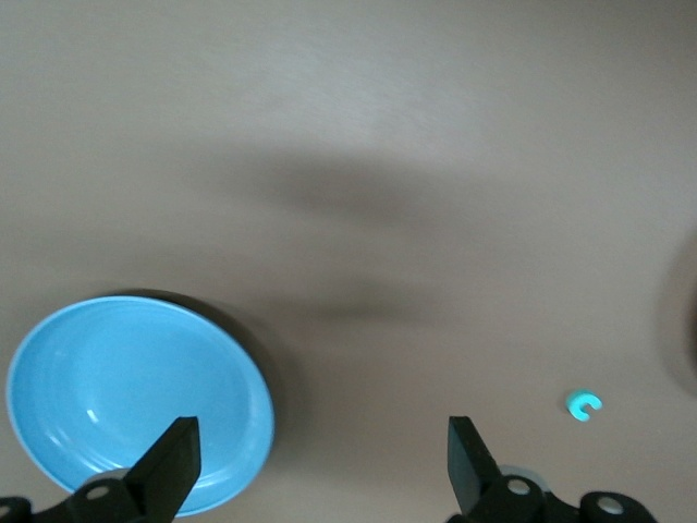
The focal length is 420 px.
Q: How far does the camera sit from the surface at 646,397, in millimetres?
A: 348 mm
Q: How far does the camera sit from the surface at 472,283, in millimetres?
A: 318 mm
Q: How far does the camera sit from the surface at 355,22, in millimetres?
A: 267 mm
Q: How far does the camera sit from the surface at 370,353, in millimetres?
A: 335 mm
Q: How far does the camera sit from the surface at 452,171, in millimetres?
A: 294 mm
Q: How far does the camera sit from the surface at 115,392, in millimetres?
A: 337 mm
